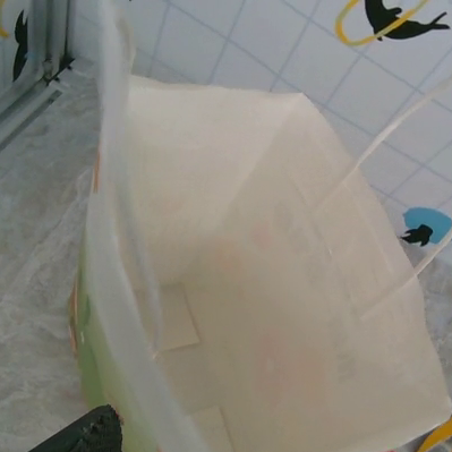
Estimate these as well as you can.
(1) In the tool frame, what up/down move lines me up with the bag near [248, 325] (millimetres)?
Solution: It's 149 millimeters down in the gripper's frame.
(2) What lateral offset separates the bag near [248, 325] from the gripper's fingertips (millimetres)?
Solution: Close to 36 millimeters to the left.
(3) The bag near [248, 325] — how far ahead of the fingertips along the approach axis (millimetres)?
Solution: 259 millimeters in the pointing direction.
